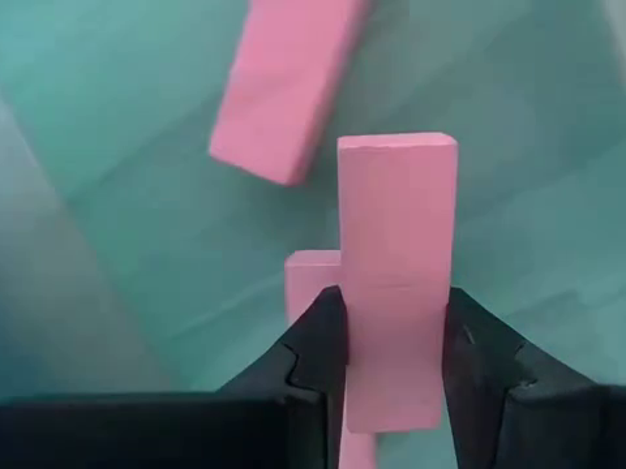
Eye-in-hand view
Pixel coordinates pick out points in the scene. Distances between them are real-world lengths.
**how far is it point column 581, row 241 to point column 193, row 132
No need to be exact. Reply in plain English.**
I'd say 0.12 m.

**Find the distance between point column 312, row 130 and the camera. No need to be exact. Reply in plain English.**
The depth is 0.11 m.

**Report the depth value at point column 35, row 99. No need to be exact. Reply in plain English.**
Point column 35, row 99 sits about 0.14 m away.

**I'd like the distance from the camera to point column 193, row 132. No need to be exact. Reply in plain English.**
Maybe 0.13 m.

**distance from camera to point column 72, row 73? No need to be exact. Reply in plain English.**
I'd say 0.14 m.

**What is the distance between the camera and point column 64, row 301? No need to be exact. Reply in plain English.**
Depth: 0.16 m.

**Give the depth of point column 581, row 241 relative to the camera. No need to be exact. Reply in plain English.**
I'd estimate 0.12 m.

